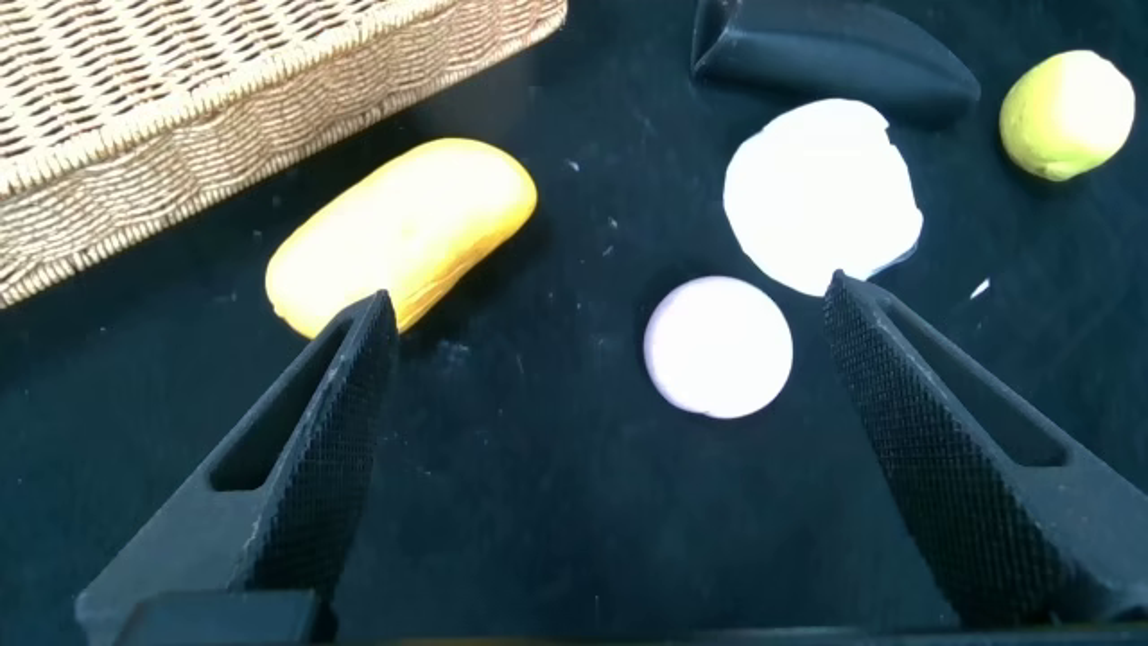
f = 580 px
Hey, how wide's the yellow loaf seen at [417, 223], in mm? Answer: about 56 millimeters
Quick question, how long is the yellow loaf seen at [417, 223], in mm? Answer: about 111 millimeters
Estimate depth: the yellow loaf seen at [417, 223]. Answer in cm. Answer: about 22.9 centimeters
